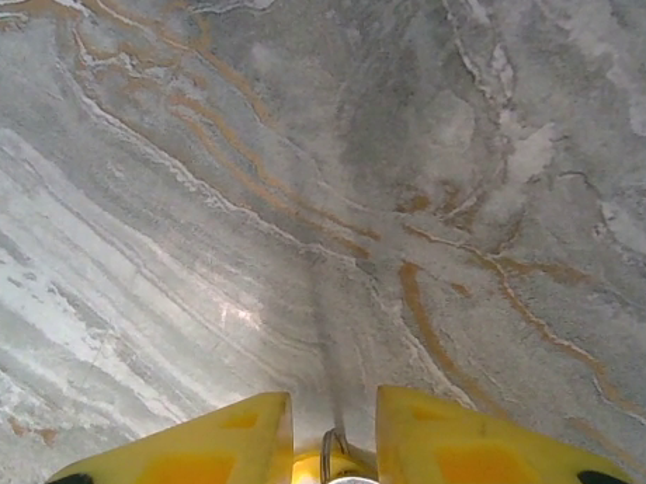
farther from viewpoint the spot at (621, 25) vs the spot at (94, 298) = spot at (94, 298)
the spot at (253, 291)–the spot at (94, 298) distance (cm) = 3.3
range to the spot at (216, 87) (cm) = 9.2
